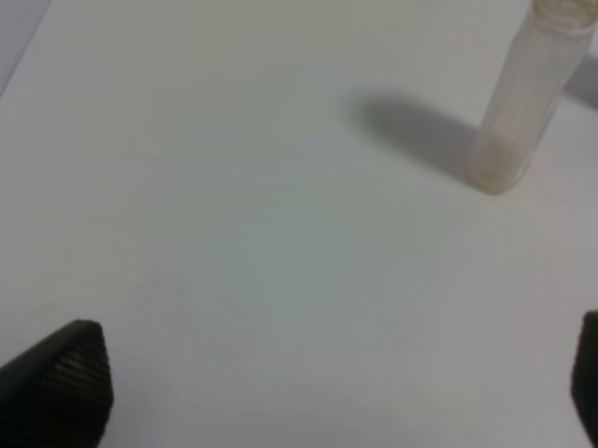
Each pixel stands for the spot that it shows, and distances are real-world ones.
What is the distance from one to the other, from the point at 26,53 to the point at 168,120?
6.01 inches

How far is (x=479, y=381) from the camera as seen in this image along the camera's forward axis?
12.16 inches

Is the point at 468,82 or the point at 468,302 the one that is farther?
the point at 468,82

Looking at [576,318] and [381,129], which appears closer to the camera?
[576,318]

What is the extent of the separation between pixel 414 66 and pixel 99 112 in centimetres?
26.3

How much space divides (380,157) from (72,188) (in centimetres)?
21.9

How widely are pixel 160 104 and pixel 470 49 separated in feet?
0.905

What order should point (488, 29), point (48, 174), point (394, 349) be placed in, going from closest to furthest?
1. point (394, 349)
2. point (48, 174)
3. point (488, 29)

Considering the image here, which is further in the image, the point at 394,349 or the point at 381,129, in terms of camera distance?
the point at 381,129

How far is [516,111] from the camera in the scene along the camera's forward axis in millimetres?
360

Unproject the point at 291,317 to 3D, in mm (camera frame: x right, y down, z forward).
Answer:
(-3, 57, 332)

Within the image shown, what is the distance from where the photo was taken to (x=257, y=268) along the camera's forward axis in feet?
1.160

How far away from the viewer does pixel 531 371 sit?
313 mm

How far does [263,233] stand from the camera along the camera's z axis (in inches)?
14.61

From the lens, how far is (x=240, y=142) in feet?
1.401

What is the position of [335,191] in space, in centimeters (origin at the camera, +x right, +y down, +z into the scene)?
(2.7, -2.0, 39.6)

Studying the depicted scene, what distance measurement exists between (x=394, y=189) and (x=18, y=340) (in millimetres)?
254

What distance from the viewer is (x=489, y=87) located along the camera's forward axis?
47.5 cm

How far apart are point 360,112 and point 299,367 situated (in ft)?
0.731

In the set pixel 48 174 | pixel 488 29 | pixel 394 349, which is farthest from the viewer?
pixel 488 29

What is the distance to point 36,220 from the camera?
0.376 m

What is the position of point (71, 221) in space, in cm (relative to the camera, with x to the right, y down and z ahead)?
(-14.9, 0.1, 37.6)

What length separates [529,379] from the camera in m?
0.310
